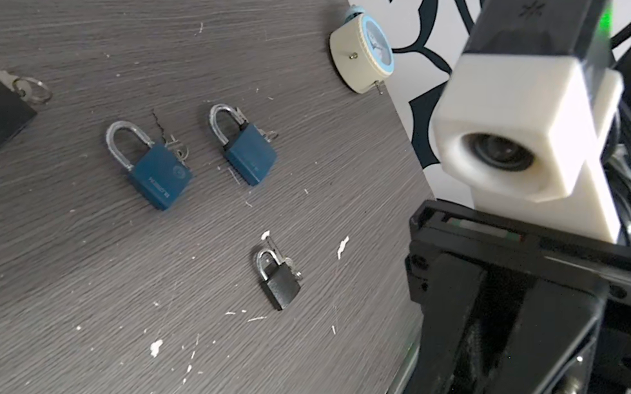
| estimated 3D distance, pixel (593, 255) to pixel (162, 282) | 26.7cm |
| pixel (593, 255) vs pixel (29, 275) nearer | pixel (593, 255) |
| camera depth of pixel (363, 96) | 62.6cm |
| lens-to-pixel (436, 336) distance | 14.6cm |
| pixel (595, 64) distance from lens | 10.3cm |
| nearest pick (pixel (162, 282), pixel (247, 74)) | pixel (162, 282) |
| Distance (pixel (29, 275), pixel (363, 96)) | 47.3cm |
